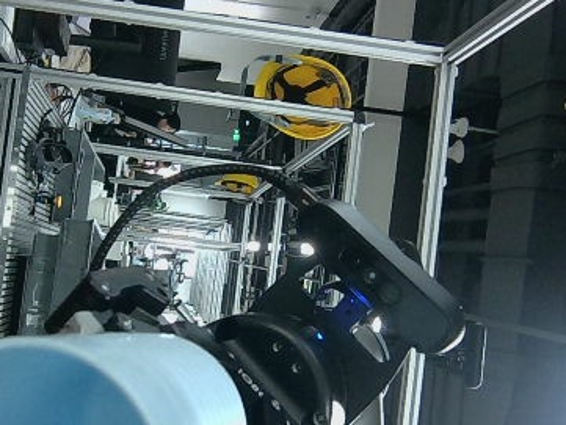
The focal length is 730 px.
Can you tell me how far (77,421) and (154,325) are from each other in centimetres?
11.1

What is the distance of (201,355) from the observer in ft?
0.749

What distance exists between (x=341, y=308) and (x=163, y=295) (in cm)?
7.7

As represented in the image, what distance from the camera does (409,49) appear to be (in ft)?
4.707

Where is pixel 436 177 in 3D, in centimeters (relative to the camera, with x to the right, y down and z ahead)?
(28.6, -6.4, 140.6)

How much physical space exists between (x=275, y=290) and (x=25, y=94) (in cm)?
160.7

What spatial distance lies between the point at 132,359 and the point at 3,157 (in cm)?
170.8

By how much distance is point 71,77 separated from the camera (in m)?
1.833

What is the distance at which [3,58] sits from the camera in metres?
1.769

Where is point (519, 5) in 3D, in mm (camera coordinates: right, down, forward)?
(352, -310, 1147)

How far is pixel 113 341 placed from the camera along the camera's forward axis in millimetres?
173

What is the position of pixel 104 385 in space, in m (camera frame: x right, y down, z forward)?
(-0.049, 0.047, 0.194)

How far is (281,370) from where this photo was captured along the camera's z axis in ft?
0.960

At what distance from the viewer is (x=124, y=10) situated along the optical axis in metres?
1.374

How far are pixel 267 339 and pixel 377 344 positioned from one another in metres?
0.050

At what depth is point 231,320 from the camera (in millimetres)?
311

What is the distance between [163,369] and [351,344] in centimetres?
15.7

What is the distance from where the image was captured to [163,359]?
0.181 m
